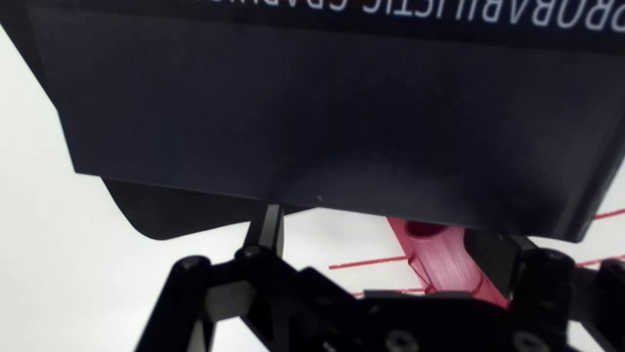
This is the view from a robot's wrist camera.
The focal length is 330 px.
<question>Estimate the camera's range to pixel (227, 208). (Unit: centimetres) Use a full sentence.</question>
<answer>In camera coordinates, pixel (227, 208) has a depth of 20.7 centimetres.</answer>
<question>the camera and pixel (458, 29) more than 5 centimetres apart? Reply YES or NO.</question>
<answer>YES</answer>
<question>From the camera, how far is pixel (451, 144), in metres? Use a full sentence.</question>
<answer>Pixel (451, 144) has a depth from the camera of 0.112 metres.</answer>
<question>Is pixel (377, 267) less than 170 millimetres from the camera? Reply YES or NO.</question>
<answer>NO</answer>
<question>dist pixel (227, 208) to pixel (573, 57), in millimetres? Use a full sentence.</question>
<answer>Pixel (227, 208) and pixel (573, 57) are 176 millimetres apart.</answer>
